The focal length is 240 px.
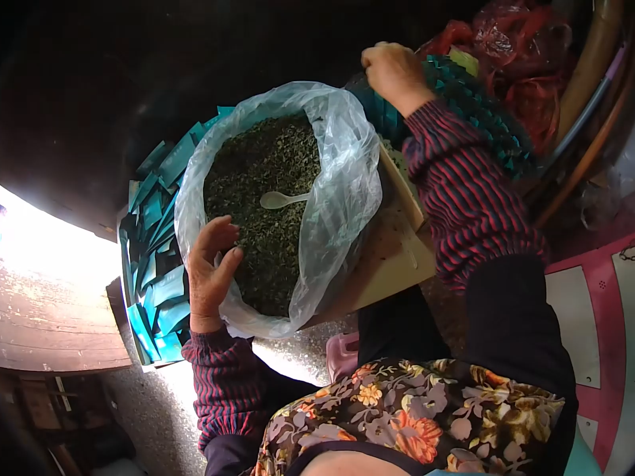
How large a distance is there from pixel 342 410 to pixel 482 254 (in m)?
0.221

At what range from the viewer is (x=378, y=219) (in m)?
0.431

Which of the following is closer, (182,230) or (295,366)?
(182,230)

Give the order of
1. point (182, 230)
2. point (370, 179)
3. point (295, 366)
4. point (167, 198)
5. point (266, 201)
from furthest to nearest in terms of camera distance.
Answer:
point (295, 366)
point (167, 198)
point (266, 201)
point (182, 230)
point (370, 179)

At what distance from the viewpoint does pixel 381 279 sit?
398mm

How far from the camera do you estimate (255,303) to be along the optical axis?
0.366 m

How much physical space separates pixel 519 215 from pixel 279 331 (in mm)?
342

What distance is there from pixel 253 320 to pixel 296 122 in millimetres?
335

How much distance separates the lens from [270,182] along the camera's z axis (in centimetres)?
45.2

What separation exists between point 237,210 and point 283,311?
8.21 inches

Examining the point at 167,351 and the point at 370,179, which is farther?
the point at 167,351

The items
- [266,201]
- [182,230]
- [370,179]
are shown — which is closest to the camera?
[370,179]

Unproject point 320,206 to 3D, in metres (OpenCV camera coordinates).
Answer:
(0.004, -0.045, 0.345)

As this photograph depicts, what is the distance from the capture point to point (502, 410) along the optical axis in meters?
0.092

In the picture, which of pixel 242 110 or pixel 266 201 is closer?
pixel 242 110

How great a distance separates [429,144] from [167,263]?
0.477 meters

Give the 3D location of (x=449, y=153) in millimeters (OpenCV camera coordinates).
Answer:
(139, -90, 220)

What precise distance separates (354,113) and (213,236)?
25.4 cm

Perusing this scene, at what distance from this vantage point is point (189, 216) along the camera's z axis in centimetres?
37.3

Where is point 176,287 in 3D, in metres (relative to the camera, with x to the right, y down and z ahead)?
(-0.249, 0.086, 0.369)

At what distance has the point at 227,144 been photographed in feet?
1.428

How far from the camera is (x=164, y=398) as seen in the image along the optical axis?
3.045 feet

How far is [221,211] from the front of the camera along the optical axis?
426 mm
